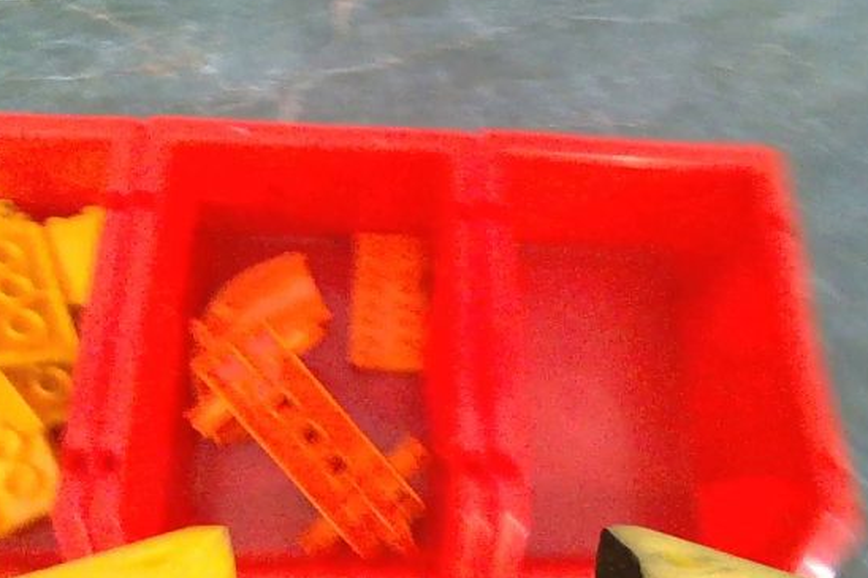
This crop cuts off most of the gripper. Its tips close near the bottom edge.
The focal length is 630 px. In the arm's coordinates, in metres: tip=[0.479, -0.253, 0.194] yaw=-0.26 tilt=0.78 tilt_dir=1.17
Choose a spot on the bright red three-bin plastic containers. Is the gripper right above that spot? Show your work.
Bright red three-bin plastic containers: at (458, 163)
Where the gripper would land: (366, 548)
Error right in the picture ≈ 0.031 m
Error up in the picture ≈ 0.133 m
Picture right, in the arm's axes = (cos(yaw), sin(yaw)) = (cos(-0.26), sin(-0.26)) = (0.966, -0.257)
Picture up, in the arm's axes = (-sin(yaw), cos(yaw)) = (0.257, 0.966)
Move = error right × picture right + error up × picture up = 0.031 × (0.966, -0.257) + 0.133 × (0.257, 0.966) = (0.064, 0.121) m
New position = tip + move = (0.479, -0.253) + (0.064, 0.121) = (0.543, -0.132) m
Length of the move = √(0.064² + 0.121²) = 0.137 m
Lined up (within 0.02 m)? 0.137 ≥ 0.02, so no
